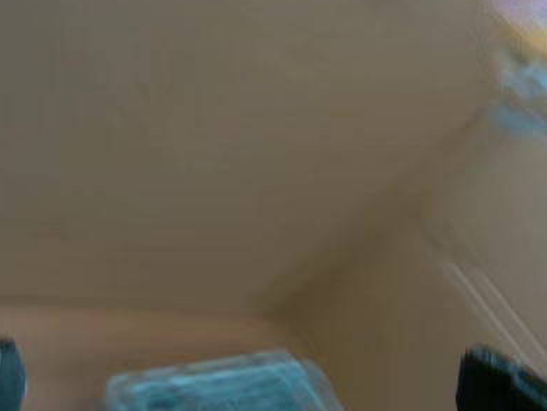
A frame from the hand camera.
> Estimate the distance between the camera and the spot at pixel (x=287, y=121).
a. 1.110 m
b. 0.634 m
b.
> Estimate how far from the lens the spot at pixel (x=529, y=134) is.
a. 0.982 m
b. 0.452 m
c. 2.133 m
a.
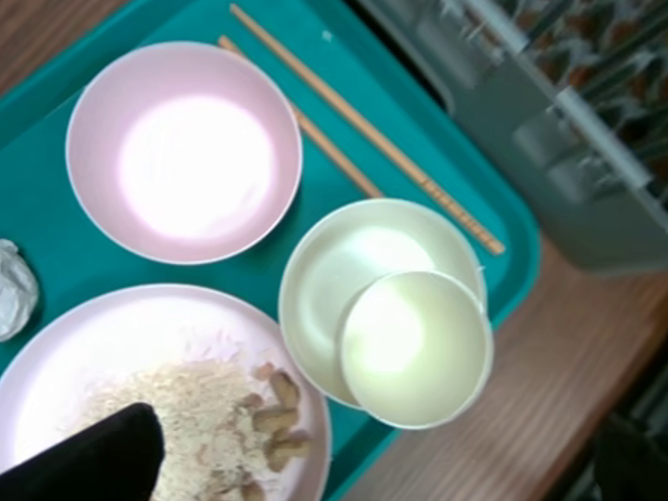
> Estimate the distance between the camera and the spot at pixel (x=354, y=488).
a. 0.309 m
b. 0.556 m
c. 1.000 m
a.
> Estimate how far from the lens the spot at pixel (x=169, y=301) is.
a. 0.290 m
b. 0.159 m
a.
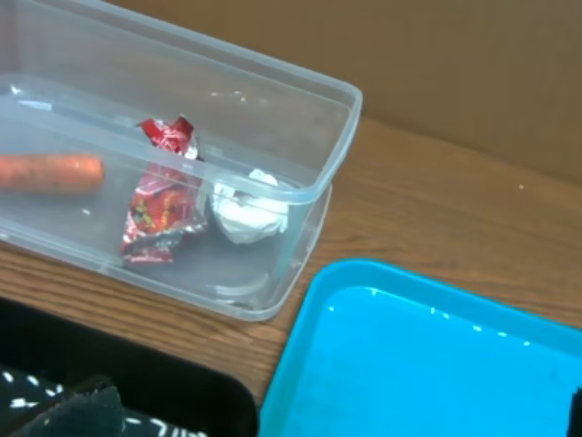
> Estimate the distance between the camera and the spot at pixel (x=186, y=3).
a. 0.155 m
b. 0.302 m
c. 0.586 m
c.
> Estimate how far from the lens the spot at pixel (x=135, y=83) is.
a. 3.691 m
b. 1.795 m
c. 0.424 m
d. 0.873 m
c.
